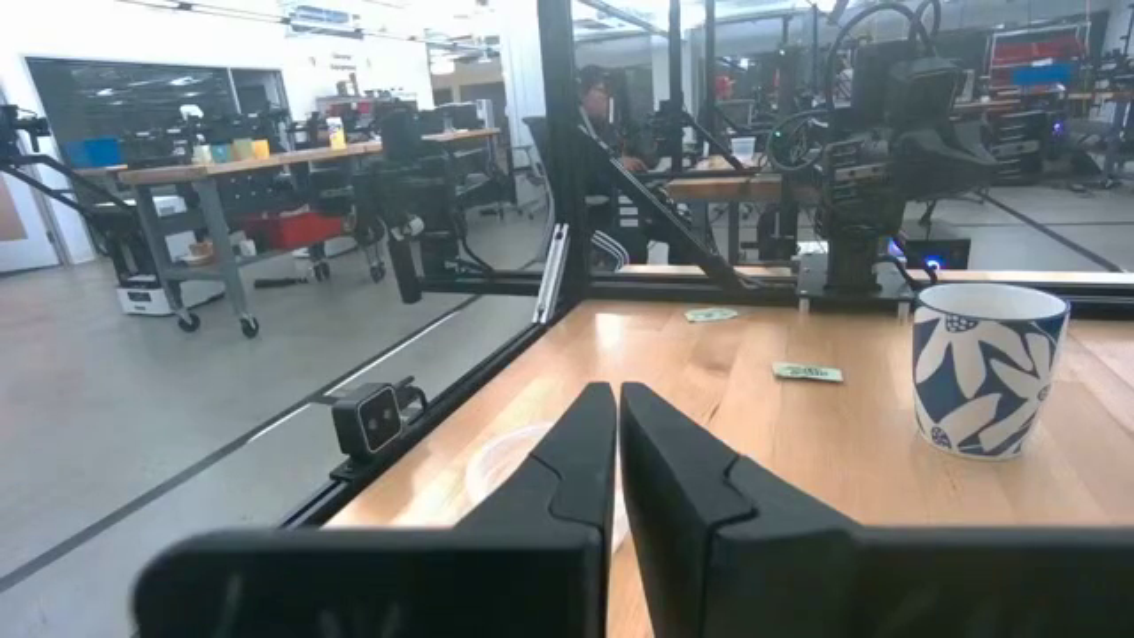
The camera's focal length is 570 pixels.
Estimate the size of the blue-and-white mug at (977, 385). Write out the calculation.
True size ≈ 12.8 cm
Edge pixels: (964, 454), (998, 283)
Size in the image = √((998 - 964)² + (454 - 283)²) = 174 px
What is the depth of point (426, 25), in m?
5.298
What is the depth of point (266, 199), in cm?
391.1
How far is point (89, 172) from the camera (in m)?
3.461
